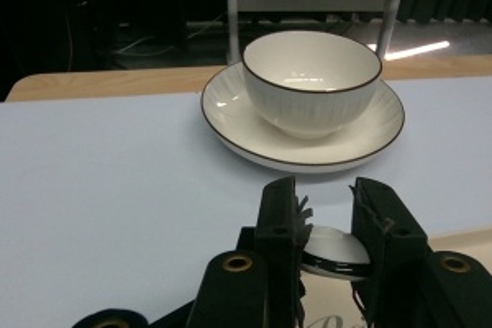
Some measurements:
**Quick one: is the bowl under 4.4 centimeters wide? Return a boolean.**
false

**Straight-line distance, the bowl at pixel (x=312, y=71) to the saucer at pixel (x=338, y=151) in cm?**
8.7 centimeters

